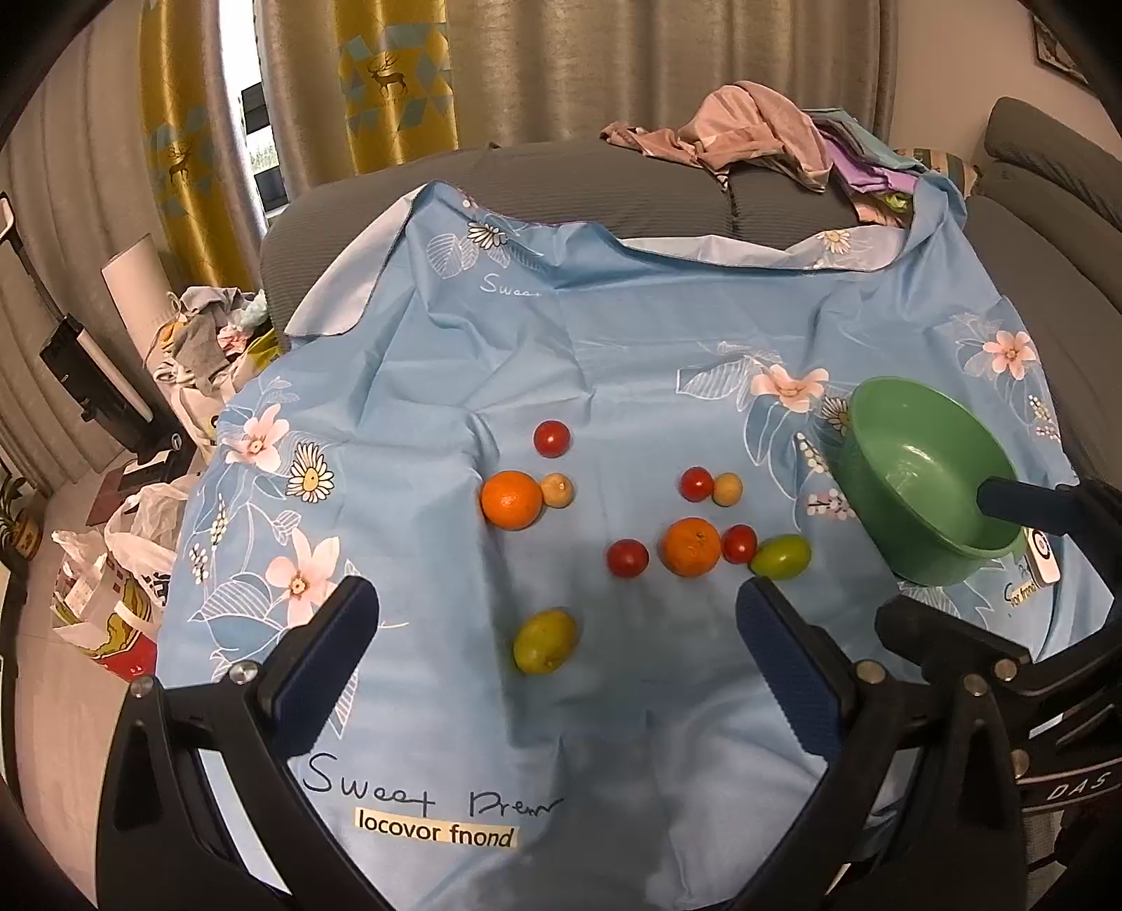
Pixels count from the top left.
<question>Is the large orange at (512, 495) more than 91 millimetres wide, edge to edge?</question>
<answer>Nope</answer>
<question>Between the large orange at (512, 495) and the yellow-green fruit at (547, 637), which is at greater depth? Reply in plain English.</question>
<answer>It would be the large orange.</answer>
